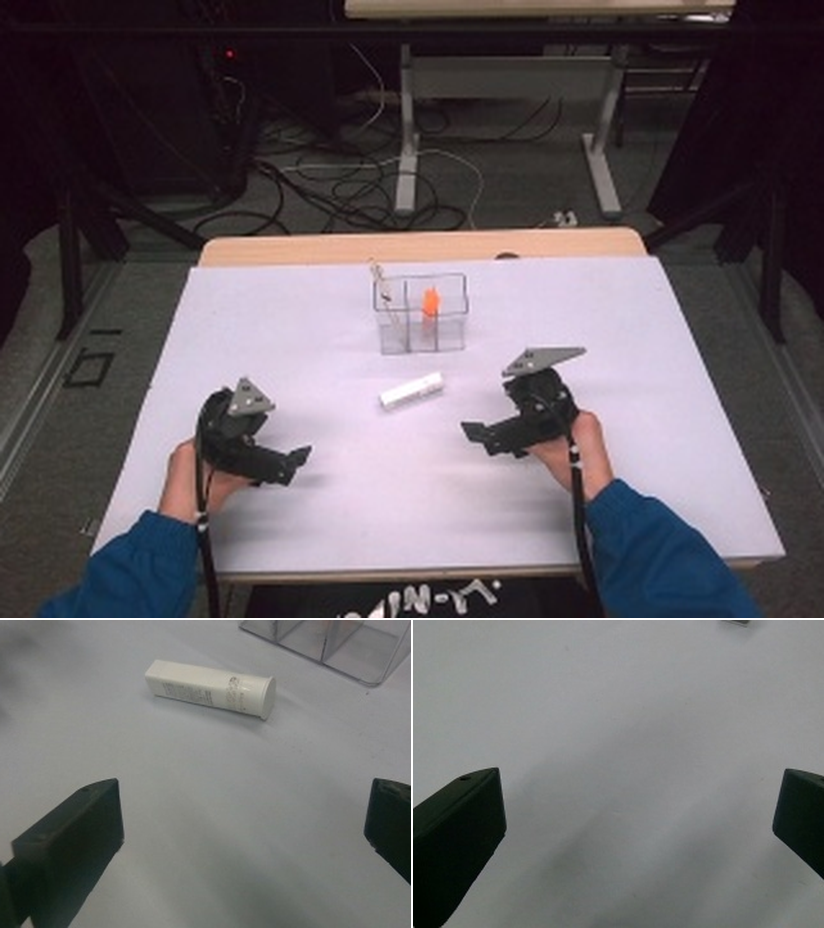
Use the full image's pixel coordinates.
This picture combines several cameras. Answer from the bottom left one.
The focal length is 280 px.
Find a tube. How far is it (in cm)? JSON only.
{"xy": [211, 688], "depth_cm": 17.9}
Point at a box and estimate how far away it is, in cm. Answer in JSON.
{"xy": [339, 644], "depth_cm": 20.1}
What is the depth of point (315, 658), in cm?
20.4
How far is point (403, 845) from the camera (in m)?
0.077
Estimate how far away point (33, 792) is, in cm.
18.0
